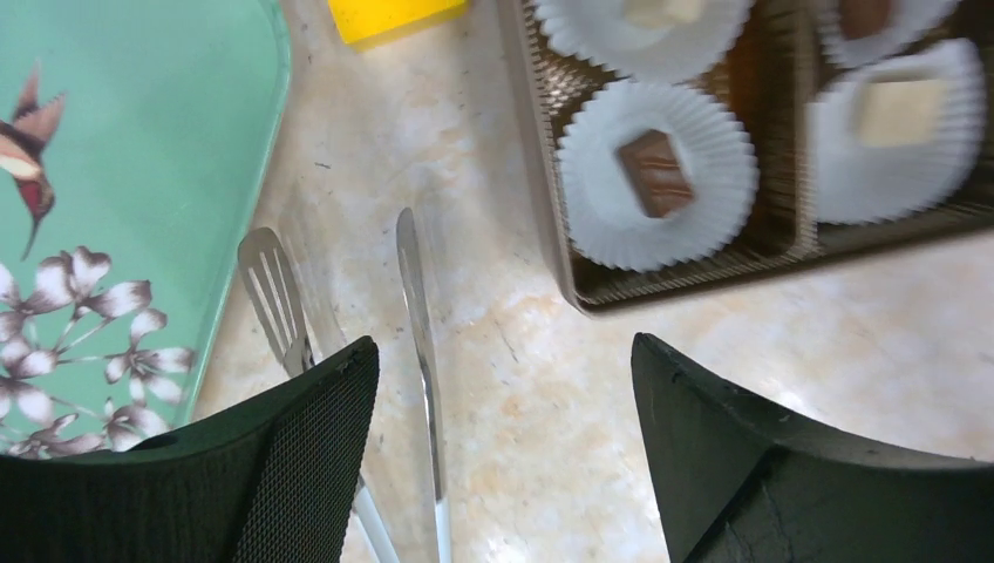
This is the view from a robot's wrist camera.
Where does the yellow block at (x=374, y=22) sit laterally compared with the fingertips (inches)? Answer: Left by 1.9 inches.
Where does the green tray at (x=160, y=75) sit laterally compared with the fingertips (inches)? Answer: Left by 5.6 inches.
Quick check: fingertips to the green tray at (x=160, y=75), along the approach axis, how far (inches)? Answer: 4.5 inches.
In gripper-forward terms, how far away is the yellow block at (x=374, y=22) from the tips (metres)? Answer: 0.111 metres.
